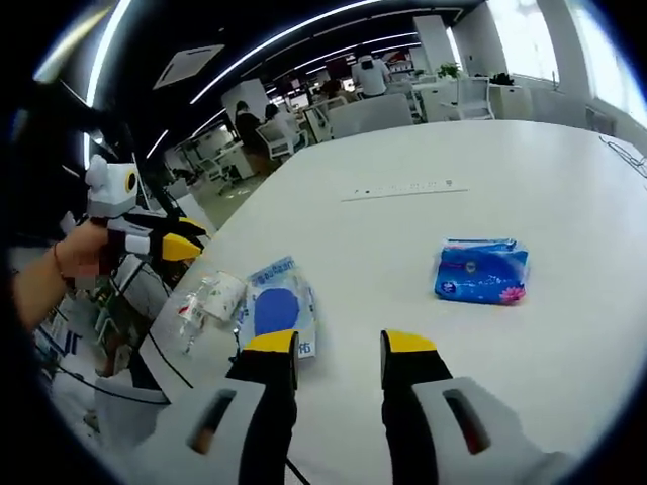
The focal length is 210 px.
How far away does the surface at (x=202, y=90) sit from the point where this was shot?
3531 millimetres.
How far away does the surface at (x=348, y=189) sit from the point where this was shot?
551 millimetres.
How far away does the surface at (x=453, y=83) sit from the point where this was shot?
2009 millimetres.
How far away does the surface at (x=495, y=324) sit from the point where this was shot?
183 millimetres.
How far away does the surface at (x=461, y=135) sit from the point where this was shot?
608 millimetres.
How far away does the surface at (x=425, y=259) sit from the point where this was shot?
300 millimetres.
